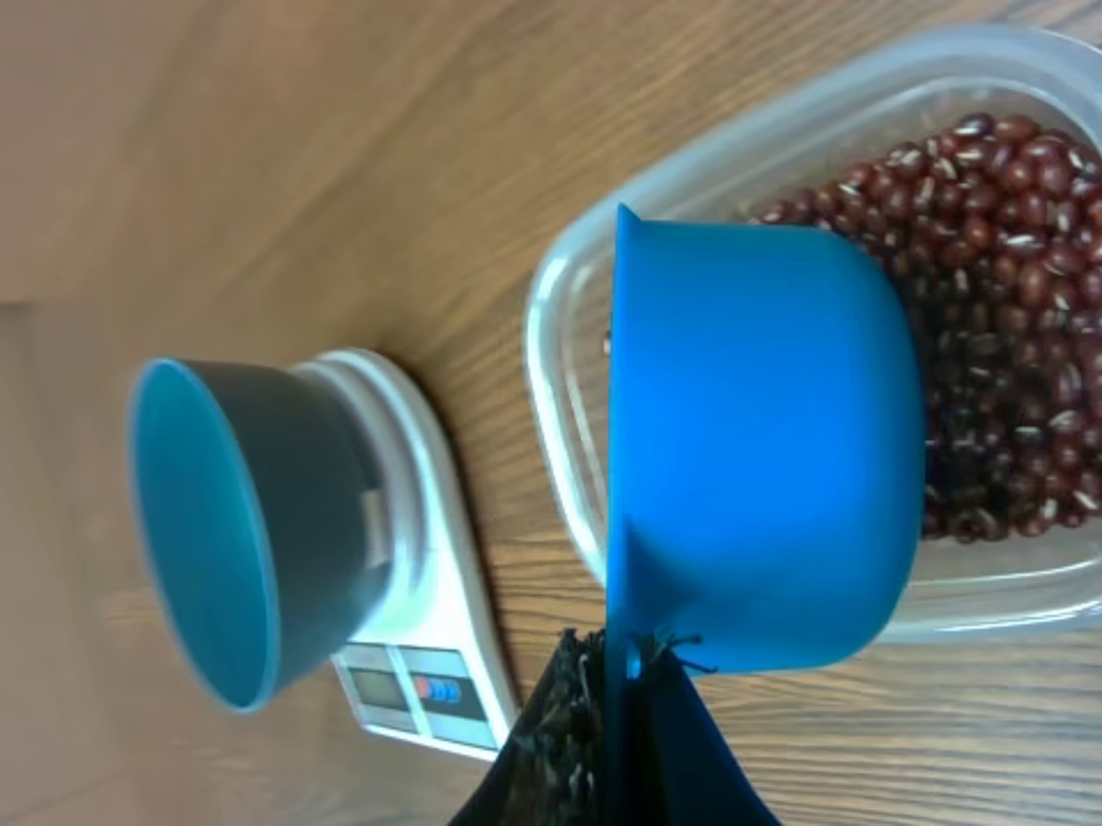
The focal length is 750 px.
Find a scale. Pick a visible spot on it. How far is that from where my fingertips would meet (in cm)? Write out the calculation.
Where the fingertips would meet: at (632, 682), depth ≈ 9.5 cm
Scale: at (418, 664), depth ≈ 39.0 cm
Forward = object depth - fingertip depth = 39.0 - 9.5 = 29.5 cm
Right of the fingertips ≈ -11.3 cm
Down from the fingertips ≈ 9.9 cm
Distance = sqrt(forward^2 + right^2 + down^2) = sqrt(29.5^2 + (-11.3)^2 + 9.9^2) = 33.1 cm
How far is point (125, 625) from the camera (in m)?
0.85
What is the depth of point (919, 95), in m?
0.14
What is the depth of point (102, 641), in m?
0.94
